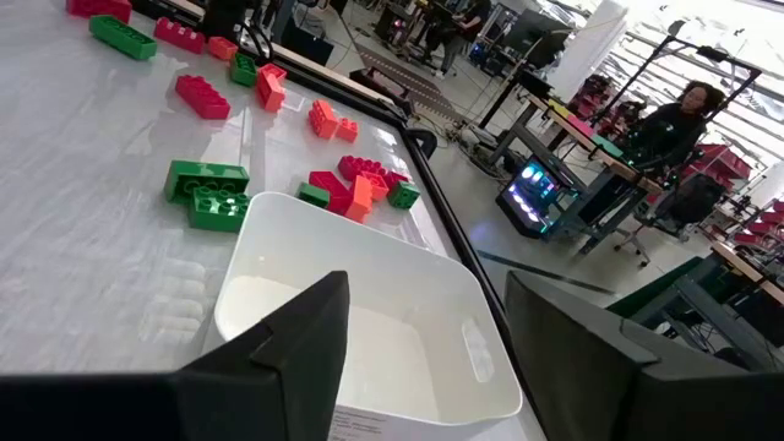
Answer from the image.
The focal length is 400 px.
If the picture were rotated 270 degrees clockwise, would the green brick @ <191, 175> appear below or above the orange block @ <360, 207>?
Below
Working rightmost-first in the camera view, which should be grasped before the other, the green brick @ <191, 175> or the orange block @ <360, 207>?
The orange block
